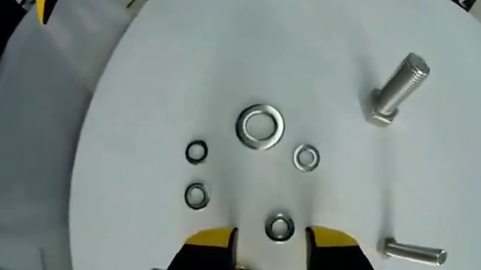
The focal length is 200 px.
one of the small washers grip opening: 1.9 centimetres.
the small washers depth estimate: 12.6 centimetres.
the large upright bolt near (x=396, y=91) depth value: 11.4 centimetres.
